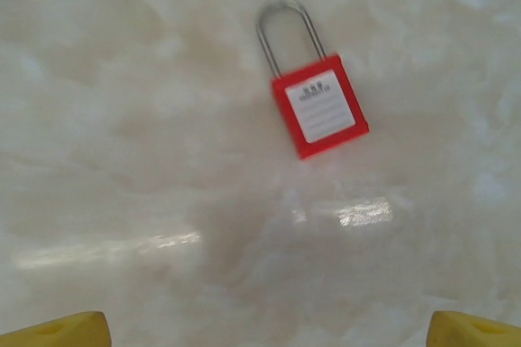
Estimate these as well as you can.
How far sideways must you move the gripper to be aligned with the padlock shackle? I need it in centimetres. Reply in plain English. I need to move sideways to line up with the padlock shackle, and the move is 1 cm right.
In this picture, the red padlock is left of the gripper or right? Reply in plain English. Measured against the claw, the red padlock lies right.
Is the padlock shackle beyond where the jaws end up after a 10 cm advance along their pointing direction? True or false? True.
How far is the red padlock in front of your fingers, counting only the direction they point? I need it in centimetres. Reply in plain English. Along the tool axis, the red padlock sits beyond the tool tip by 12 cm.
